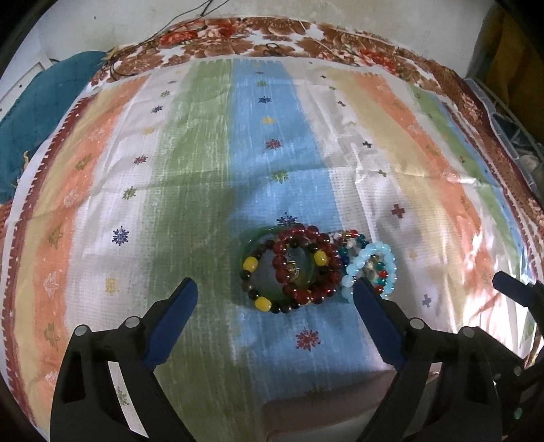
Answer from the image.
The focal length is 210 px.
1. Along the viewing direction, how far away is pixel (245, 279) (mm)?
About 174mm
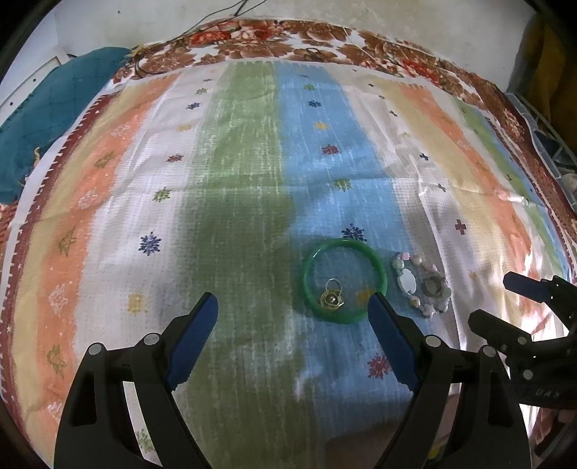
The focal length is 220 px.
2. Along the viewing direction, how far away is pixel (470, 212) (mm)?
About 220mm
